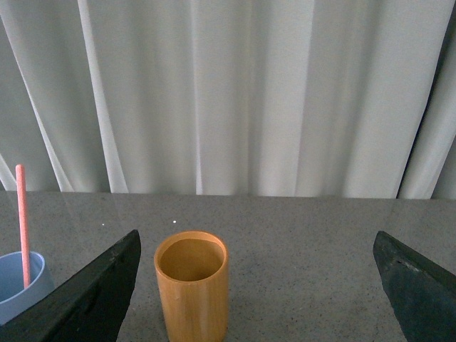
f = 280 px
The blue cup near column 16, row 299 lies to the gripper's left.
Measured along the approach axis, the fingertips are short of the blue cup near column 16, row 299 by 114 millimeters.
